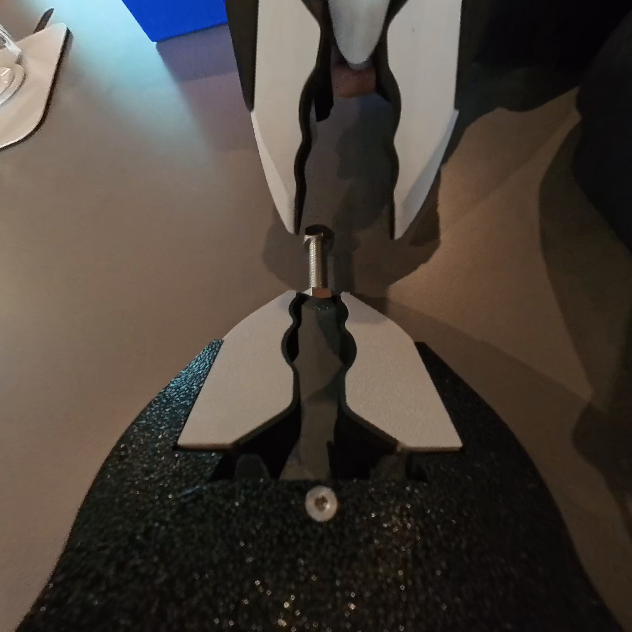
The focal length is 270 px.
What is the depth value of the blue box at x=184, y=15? 274 millimeters.
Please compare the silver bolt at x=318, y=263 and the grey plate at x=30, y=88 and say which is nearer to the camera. The silver bolt.
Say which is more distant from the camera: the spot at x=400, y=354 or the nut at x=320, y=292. The nut at x=320, y=292.
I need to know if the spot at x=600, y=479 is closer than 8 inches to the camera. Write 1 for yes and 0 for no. 1
